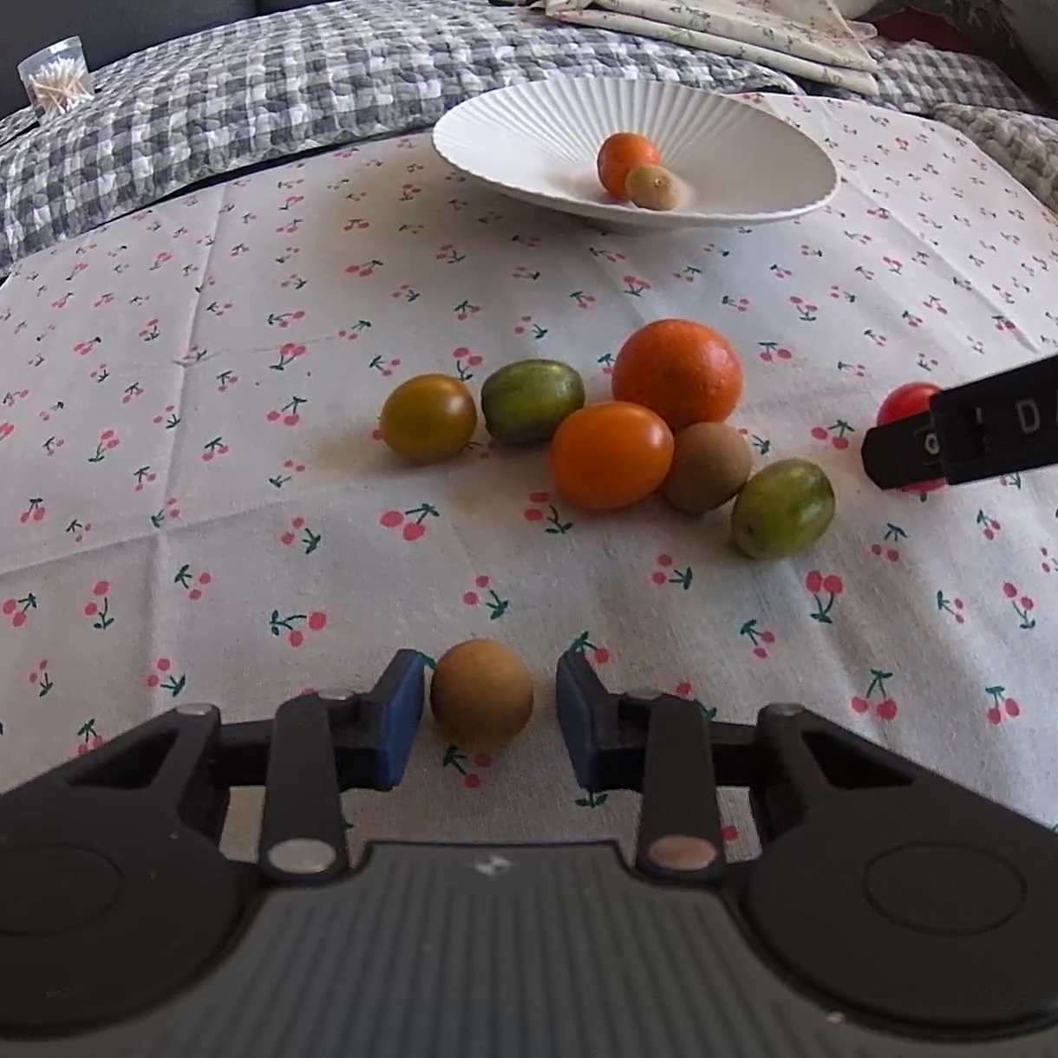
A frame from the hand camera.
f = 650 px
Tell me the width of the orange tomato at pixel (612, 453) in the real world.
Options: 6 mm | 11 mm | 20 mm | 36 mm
36 mm
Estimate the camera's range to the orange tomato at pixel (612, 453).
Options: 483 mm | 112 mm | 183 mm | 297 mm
183 mm
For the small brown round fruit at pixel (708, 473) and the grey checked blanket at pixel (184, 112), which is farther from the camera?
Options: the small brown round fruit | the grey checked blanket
the grey checked blanket
